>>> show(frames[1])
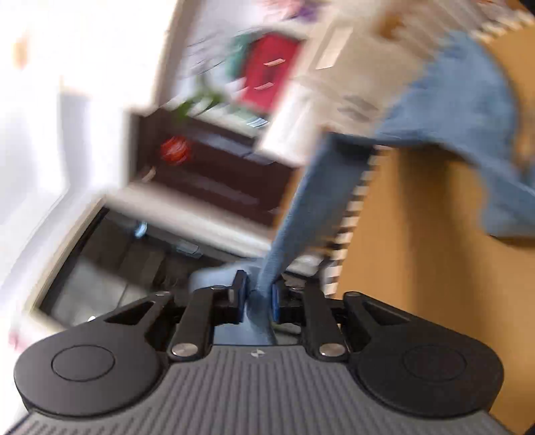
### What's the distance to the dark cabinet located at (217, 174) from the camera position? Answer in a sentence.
Along the camera's viewing axis, the dark cabinet located at (217, 174) is 2.06 metres out.

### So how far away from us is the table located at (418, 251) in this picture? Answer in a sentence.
The z-distance from the camera to the table located at (418, 251) is 0.33 metres.

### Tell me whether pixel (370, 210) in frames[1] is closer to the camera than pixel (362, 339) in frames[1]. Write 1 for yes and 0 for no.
0

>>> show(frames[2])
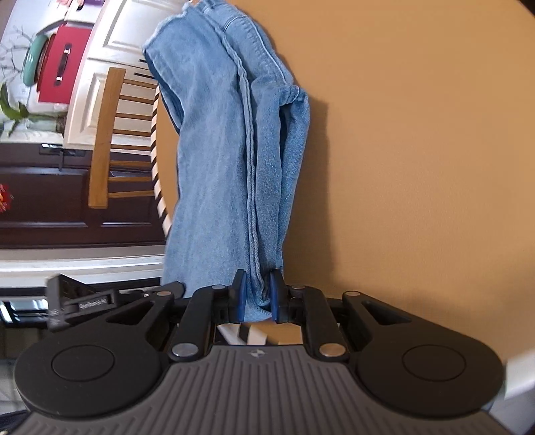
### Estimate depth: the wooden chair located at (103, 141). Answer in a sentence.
The picture puts the wooden chair located at (103, 141) at a depth of 0.66 metres.

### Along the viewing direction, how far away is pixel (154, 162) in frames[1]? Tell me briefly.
The depth of pixel (154, 162) in frames[1] is 2.02 metres.

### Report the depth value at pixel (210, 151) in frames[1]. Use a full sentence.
The camera's distance to pixel (210, 151) in frames[1] comes out to 1.91 metres.

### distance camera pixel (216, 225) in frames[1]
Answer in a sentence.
Pixel (216, 225) in frames[1] has a depth from the camera of 2.22 metres.

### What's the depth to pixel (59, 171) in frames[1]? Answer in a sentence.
Pixel (59, 171) in frames[1] lies at roughly 1.54 metres from the camera.

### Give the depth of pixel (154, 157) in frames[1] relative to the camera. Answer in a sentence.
From where the picture was taken, pixel (154, 157) in frames[1] is about 1.98 metres away.

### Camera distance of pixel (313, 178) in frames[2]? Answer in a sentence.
From where the picture was taken, pixel (313, 178) in frames[2] is about 0.21 metres away.

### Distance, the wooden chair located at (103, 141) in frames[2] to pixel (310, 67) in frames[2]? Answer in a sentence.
Pixel (310, 67) in frames[2] lies at a distance from the wooden chair located at (103, 141) in frames[2] of about 0.71 metres.

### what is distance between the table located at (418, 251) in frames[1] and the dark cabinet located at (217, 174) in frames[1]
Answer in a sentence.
From the table located at (418, 251) in frames[1] to the dark cabinet located at (217, 174) in frames[1] it is 1.88 metres.

